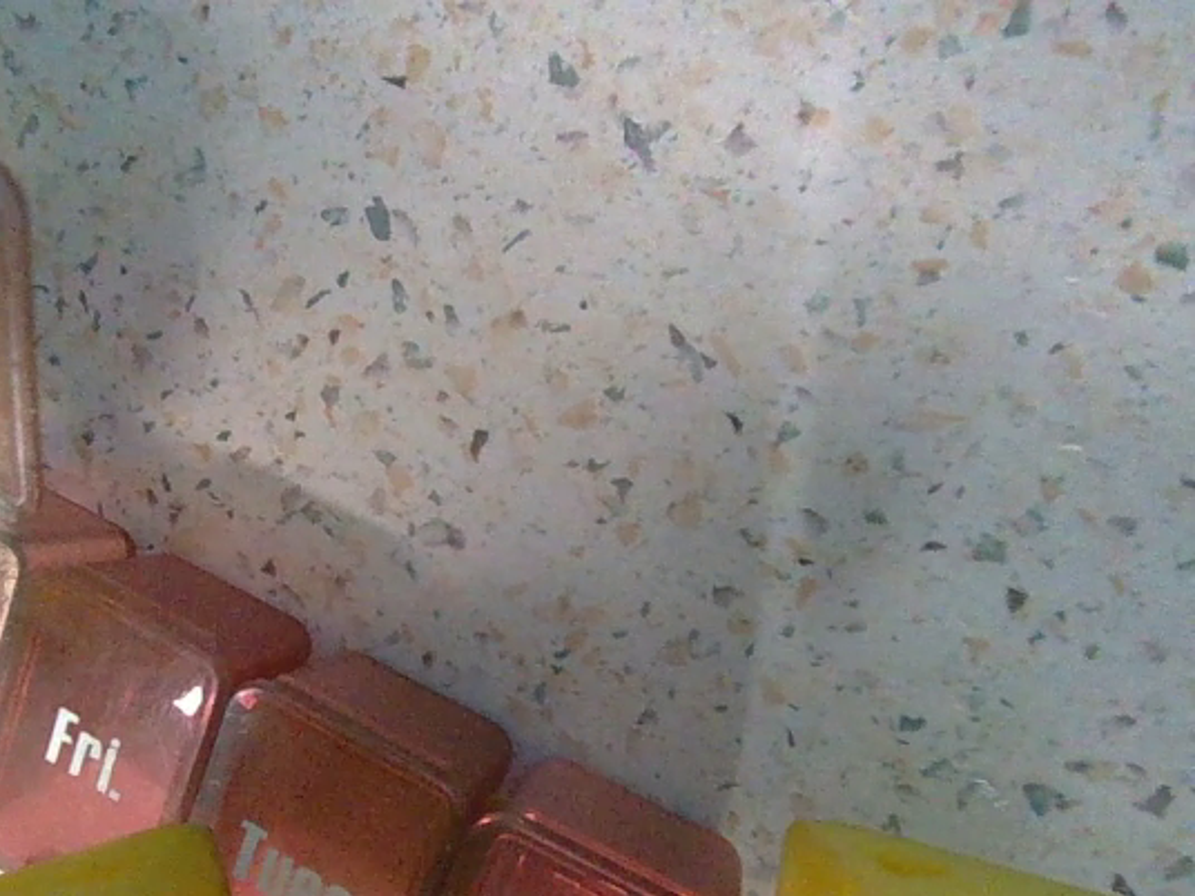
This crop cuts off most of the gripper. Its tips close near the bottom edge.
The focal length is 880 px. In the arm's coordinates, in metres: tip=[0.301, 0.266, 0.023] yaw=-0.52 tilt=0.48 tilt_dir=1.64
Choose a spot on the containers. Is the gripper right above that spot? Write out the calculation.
Containers: at (282, 778)
Spot straight below the gripper: (497, 867)
Offset right in the picture ≈ -0.021 m
Offset up in the picture ≈ 0.011 m
Picture right, in the arm's axes = (cos(yaw), sin(yaw)) = (cos(-0.52), sin(-0.52)) = (0.868, -0.497)
Picture up, in the arm's axes = (-sin(yaw), cos(yaw)) = (0.497, 0.868)
Move = offset right * picture right + offset up * picture up = -0.021 * (0.868, -0.497) + 0.011 * (0.497, 0.868) = (-0.013, 0.020) m
New position = tip + move = (0.301, 0.266) + (-0.013, 0.020) = (0.288, 0.286) m
Length of the move = sqrt((-0.013)^2 + 0.020^2) = 0.024 m
Lined up (within 0.02 m)? 0.024 >= 0.02, so no
